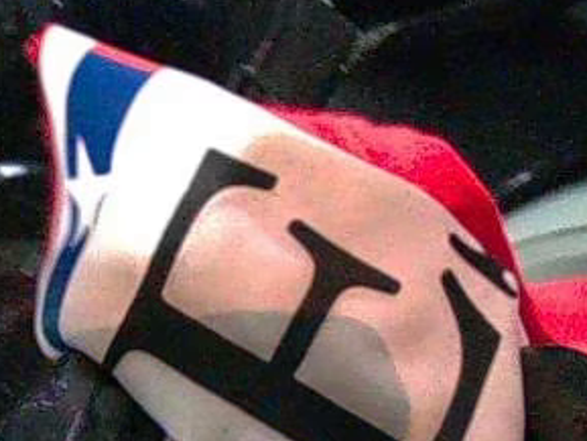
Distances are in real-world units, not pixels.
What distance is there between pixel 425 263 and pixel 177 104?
0.029 m

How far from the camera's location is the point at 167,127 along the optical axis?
0.082 meters

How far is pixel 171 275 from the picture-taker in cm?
7.7

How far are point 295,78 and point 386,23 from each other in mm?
47

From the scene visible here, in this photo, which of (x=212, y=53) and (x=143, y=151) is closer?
(x=143, y=151)

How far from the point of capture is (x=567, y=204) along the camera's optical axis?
0.392 meters

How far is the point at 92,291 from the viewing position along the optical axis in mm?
79

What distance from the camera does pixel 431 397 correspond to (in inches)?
2.94

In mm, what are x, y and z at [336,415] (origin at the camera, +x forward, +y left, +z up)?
(74, -4, -18)

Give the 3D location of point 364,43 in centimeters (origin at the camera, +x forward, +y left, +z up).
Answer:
(38.9, -3.2, 8.0)

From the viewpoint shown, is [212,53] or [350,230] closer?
[350,230]

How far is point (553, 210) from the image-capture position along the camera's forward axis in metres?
0.398

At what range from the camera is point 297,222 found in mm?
78

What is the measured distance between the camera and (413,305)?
7.7 centimetres

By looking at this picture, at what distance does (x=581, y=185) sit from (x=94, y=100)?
33.7 centimetres

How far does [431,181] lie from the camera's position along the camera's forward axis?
8.9 cm

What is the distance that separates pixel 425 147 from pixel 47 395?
0.158 feet

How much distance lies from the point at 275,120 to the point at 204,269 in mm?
17

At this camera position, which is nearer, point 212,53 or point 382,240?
point 382,240

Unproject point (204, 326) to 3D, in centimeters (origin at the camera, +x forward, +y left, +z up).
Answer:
(7.6, 0.8, -1.0)
